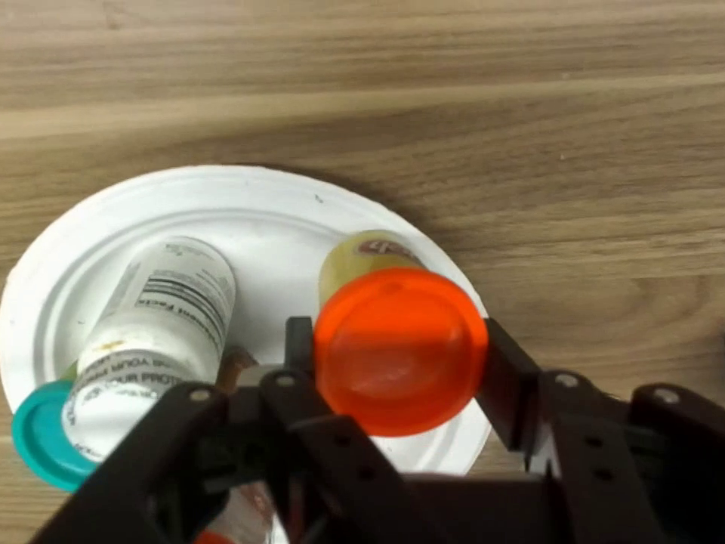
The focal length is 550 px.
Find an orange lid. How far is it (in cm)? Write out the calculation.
Location: (401, 329)
Edge pixels: (401, 268), (401, 435)
Size in the image = 435 - 268 = 167 px
Actual size ≈ 4.9 cm
Distance from the camera = focal length · actual size / size in the image = 550 · 4.9 / 167 = 16.1 cm
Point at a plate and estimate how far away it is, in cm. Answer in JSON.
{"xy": [274, 216], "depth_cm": 20.3}
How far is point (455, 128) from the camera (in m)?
0.20
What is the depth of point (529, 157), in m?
0.21
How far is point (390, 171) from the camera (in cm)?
21.4
